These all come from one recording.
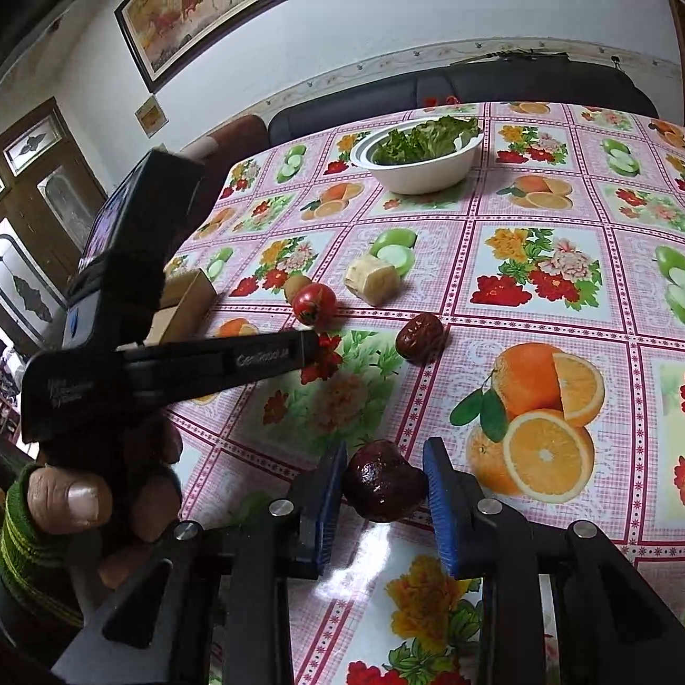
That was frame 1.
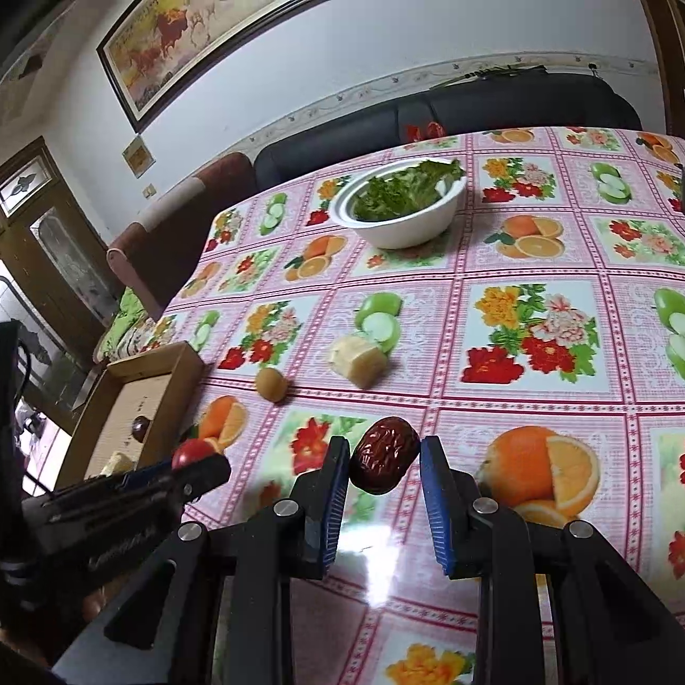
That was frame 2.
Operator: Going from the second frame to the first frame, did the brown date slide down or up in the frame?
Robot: Up.
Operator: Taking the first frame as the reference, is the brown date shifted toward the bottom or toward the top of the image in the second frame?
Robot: Toward the bottom.
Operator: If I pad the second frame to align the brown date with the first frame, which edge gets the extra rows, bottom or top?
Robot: Bottom.
